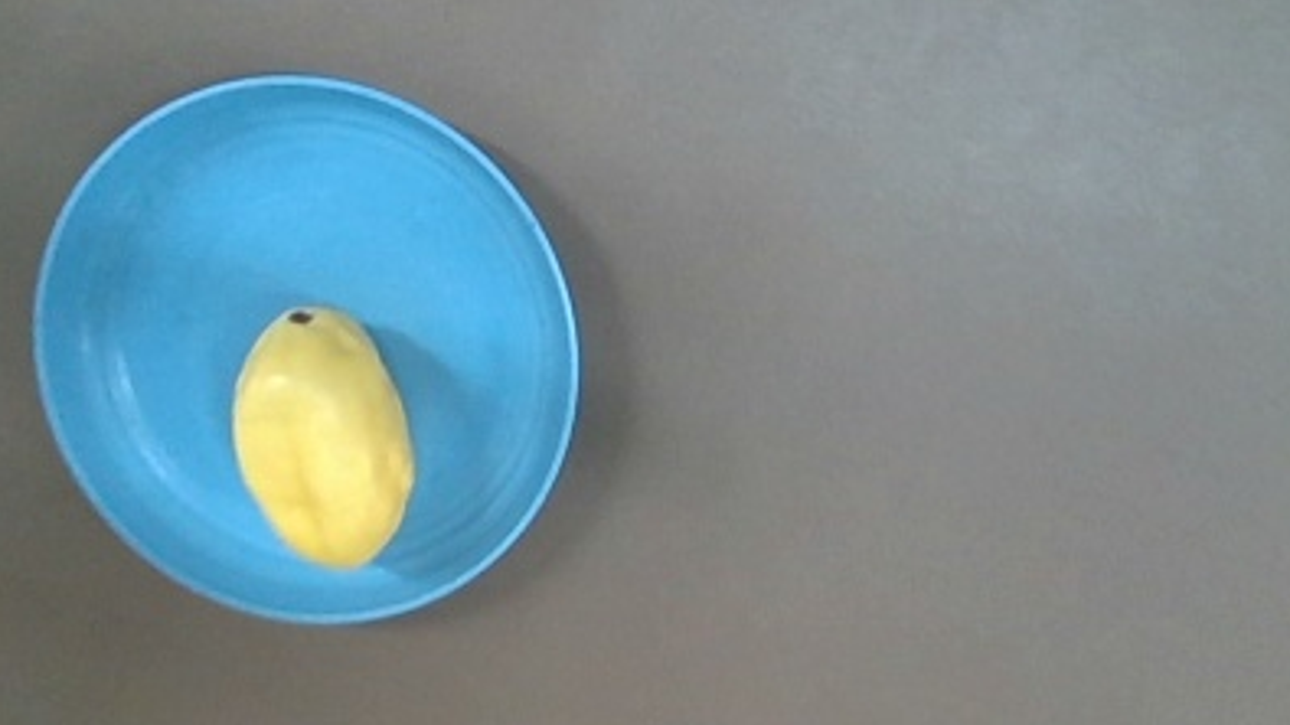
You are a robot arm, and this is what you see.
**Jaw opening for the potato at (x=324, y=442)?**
It measures about 5.6 cm.

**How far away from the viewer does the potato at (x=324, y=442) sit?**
Estimated at 41.4 cm.

